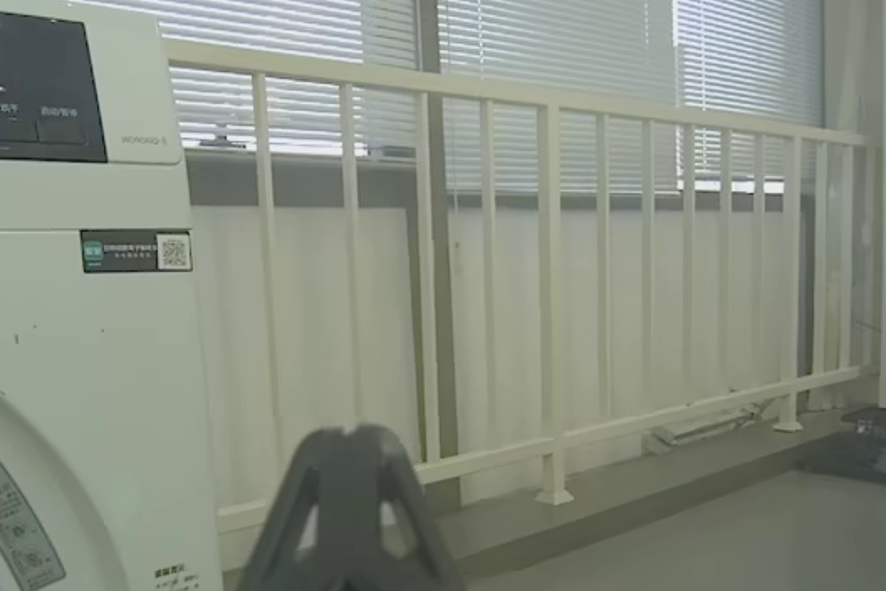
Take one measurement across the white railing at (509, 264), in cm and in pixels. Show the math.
Actual size ≈ 73.8 cm
Edge pixels: (489, 470), (527, 84)
Size in the image = √((527 − 489)² + (470 − 84)²) = 388 px
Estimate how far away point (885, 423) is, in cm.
208.2
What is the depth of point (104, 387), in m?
0.46
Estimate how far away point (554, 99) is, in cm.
156.1
